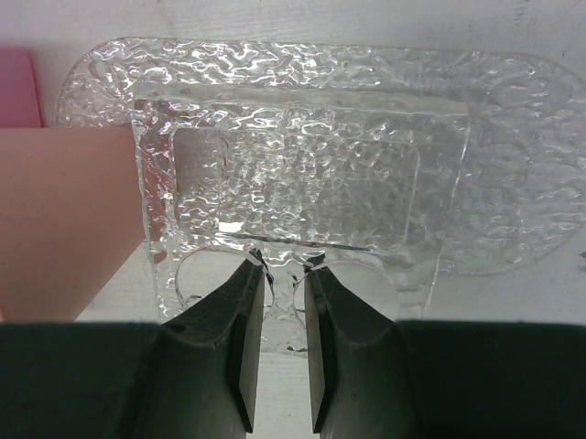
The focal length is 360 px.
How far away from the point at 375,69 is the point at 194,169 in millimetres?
105

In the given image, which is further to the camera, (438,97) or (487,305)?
(487,305)

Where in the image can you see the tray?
(302, 183)

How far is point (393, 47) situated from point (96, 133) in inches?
5.59

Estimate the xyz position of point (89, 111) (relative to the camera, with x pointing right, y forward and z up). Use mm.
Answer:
(-112, 198, 60)

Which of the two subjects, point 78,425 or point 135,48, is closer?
point 78,425

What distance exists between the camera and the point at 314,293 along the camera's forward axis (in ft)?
0.36

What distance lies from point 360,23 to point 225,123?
0.10 m

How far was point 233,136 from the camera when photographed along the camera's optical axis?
120mm

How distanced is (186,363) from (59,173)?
103mm

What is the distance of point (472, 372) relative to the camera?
0.03 meters

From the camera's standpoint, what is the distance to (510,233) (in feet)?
0.64

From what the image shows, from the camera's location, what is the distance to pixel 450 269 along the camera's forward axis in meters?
0.21

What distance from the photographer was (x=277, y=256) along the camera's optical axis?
12.9 cm

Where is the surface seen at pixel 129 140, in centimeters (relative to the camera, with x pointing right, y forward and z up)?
(-7.9, 17.5, 3.8)

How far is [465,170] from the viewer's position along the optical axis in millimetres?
184

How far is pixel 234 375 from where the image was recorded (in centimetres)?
8.1

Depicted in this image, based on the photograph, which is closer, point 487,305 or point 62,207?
point 62,207
